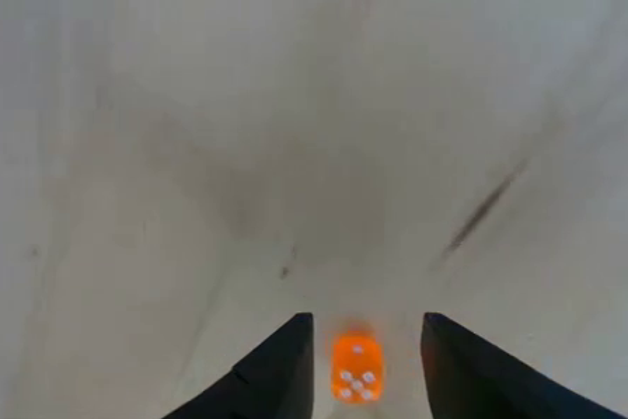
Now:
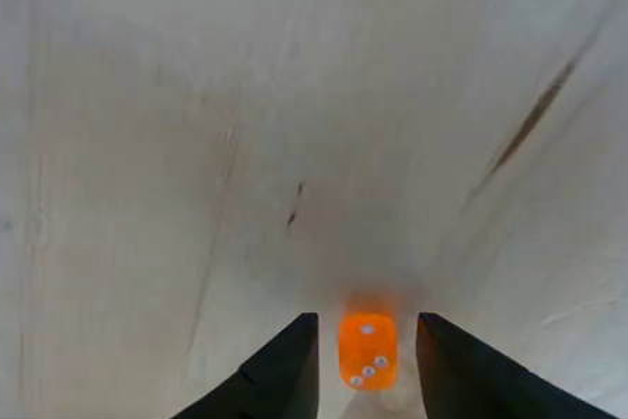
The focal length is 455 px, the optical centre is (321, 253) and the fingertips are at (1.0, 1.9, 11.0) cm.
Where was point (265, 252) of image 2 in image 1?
[260, 294]
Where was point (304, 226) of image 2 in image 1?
[296, 277]
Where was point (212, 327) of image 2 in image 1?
[205, 354]
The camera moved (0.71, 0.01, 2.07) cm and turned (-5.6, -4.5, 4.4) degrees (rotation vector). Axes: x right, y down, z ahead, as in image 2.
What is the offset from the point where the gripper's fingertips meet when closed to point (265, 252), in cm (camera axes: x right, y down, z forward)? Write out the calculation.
In image 1: (260, 294)
Lens distortion: small
With the camera's turn undone = (260, 294) rotated by (5.6, 4.5, -4.4) degrees = (298, 252)
Parallax in x = 298 − 265 = 33 px
Pixels from centre = 298 − 321 = -23 px
Depth = (focal length × move right − pixels from centre × move ahead) / parallax = (455 × 0.71 − (-23) × 2.07) / 33 = (323.05 − (-47.61)) / 33 = 370.66 / 33 = 11.2 cm
Right of the camera = (x − centre x) × depth / focal length = (265 − 321) × 11.2 / 455 = -1.4 cm
Down from the camera = (y − centre y) × depth / focal length = (252 − 253) × 11.2 / 455 = 0.0 cm
From the fingertips = (right, down, depth) − fingertips = (-1.4, 0.0, 11.2) − (1.0, 1.9, 11.0) = (-2.4, -1.9, 0.2) cm
Between the fingers? maybe
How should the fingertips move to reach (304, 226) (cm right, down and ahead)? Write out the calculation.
In image 1: (296, 277)
Lens distortion: small
With the camera's turn undone = (296, 277) rotated by (5.6, 4.5, -4.4) degrees = (332, 233)
Parallax in x = 332 − 304 = 28 px
Pixels from centre = 332 − 321 = 11 px
Depth = (focal length × move right − pixels from centre × move ahead) / parallax = (455 × 0.71 − 11 × 2.07) / 28 = (323.05 − 22.77) / 28 = 300.28 / 28 = 10.7 cm
Right of the camera = (x − centre x) × depth / focal length = (304 − 321) × 10.7 / 455 = -0.4 cm
Down from the camera = (y − centre y) × depth / focal length = (226 − 253) × 10.7 / 455 = -0.6 cm
From the fingertips = (right, down, depth) − fingertips = (-0.4, -0.6, 10.7) − (1.0, 1.9, 11.0) = (-1.4, -2.5, -0.3) cm
Between the fingers? no
